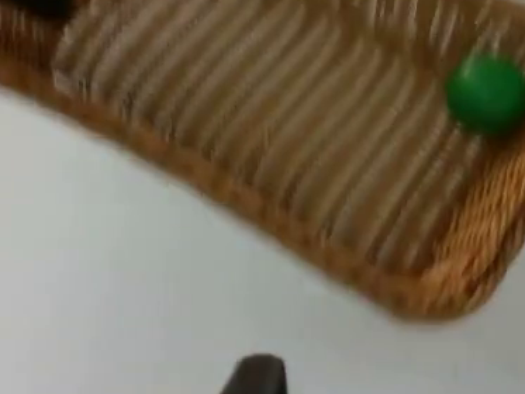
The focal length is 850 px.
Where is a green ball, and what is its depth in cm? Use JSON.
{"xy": [487, 89], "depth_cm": 47.5}
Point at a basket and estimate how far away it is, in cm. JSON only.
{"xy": [256, 40], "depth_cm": 51.9}
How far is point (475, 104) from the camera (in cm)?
47.9
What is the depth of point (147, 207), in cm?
59.7
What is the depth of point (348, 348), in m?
0.557
